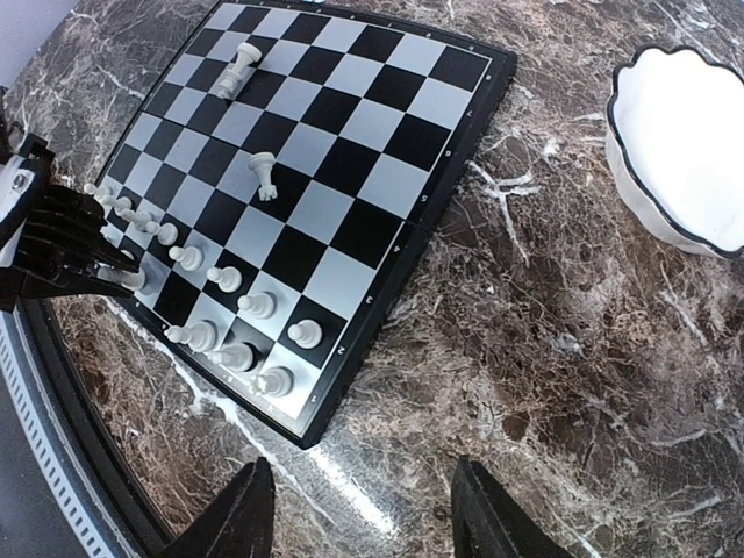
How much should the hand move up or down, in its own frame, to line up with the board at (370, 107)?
In gripper coordinates, the vertical correction needed to align with the board at (370, 107) is 8.4 cm up.
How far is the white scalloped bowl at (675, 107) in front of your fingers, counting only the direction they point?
Looking down the gripper's axis, the fingertips are behind the white scalloped bowl at (675, 107) by 15.9 cm.
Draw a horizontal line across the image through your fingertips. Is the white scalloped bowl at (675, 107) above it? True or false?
True.
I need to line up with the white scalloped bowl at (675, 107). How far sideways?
Compared with the fingertips, the white scalloped bowl at (675, 107) sits off to the side by 20.7 cm right.
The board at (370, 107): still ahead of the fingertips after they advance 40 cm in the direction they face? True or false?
False
